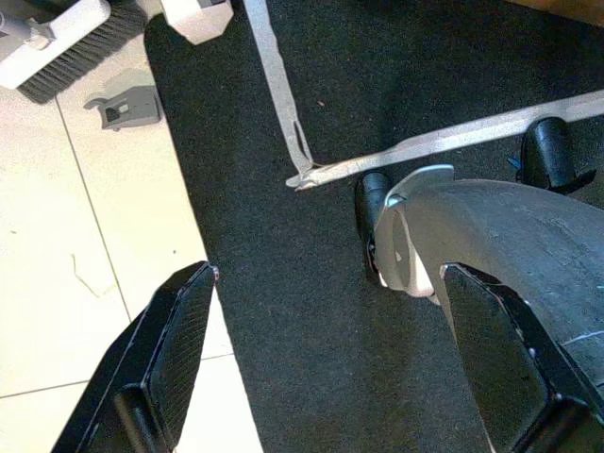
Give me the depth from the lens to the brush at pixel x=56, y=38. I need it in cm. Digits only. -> 55.0
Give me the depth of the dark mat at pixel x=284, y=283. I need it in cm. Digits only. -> 67.6
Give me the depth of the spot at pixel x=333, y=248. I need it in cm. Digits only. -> 65.6
